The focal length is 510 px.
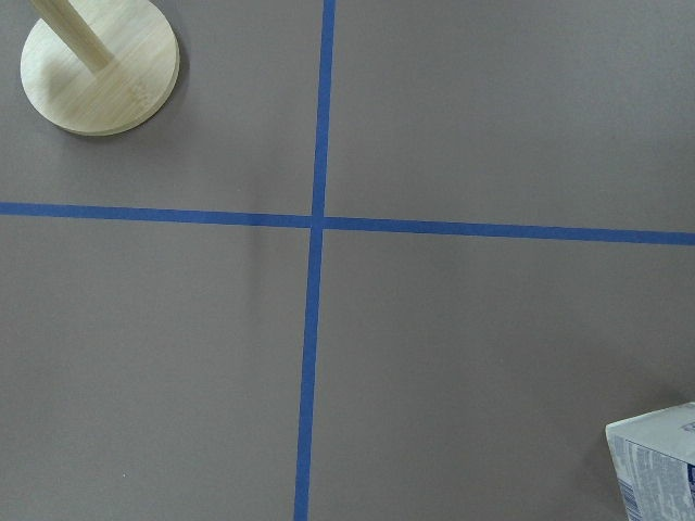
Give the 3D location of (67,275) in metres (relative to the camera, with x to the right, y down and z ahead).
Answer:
(-0.219, 0.009, 0.394)

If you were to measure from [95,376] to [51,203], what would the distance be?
0.14 meters

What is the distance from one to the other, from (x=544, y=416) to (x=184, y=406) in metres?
0.27

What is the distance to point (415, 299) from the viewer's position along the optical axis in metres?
0.39

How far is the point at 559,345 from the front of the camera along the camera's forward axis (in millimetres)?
385

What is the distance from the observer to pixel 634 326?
38.8 centimetres

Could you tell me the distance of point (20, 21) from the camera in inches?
16.80

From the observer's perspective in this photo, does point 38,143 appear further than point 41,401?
Yes

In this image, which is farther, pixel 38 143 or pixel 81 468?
pixel 38 143

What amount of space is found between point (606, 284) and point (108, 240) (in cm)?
39.1

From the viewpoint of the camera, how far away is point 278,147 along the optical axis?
0.41 metres

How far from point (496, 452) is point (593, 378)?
3.64 inches

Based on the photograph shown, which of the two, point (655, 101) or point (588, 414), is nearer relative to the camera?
point (588, 414)

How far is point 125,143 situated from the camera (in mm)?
410

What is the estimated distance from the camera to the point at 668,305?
390 mm

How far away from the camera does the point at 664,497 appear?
1.013 feet

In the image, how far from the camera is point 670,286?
0.39 meters

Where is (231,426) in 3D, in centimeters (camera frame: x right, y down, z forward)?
(-8.7, 12.1, 37.7)

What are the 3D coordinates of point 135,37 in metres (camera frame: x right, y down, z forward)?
(-0.173, -0.184, 0.410)

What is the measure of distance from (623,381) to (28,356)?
45.3 centimetres

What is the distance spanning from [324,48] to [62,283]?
0.28 metres
